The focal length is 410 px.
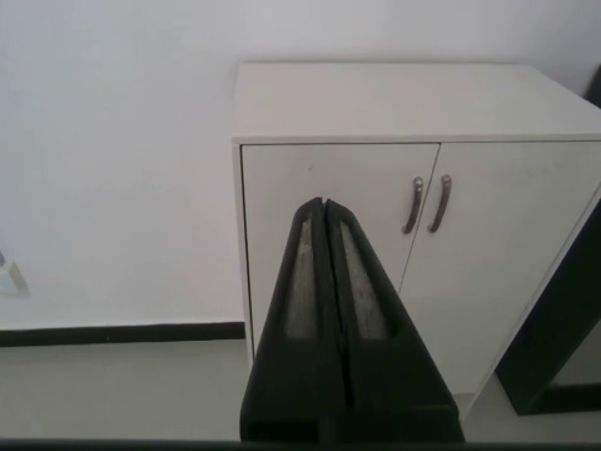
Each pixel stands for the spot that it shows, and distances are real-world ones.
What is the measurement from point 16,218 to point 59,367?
46.3 cm

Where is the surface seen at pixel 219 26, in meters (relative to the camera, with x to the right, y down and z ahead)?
(-0.136, -0.332, 0.686)

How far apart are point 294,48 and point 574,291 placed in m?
0.739

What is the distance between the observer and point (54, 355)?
43.93 inches

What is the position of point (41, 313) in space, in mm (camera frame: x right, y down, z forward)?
(-687, 234, 1063)

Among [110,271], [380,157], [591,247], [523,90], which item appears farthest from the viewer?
[110,271]

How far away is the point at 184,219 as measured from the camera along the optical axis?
91.6 cm

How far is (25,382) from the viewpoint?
3.487 feet

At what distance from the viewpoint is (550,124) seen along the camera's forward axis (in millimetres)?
558

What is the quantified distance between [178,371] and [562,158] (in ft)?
3.294

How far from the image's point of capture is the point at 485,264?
26.84 inches

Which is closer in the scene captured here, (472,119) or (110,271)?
(472,119)

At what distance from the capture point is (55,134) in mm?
768

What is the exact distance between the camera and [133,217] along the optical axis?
899 millimetres

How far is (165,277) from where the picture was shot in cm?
102.3

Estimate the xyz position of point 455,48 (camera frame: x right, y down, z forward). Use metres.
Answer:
(0.277, -0.318, 0.747)

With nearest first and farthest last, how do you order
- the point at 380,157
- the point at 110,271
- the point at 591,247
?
the point at 380,157 < the point at 591,247 < the point at 110,271

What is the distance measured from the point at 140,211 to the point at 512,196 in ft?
2.359

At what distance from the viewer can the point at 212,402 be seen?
1.056 meters

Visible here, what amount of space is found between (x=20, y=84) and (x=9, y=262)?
452 millimetres

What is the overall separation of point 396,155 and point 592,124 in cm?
28.0

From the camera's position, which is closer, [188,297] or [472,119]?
[472,119]

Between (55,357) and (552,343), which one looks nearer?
(552,343)
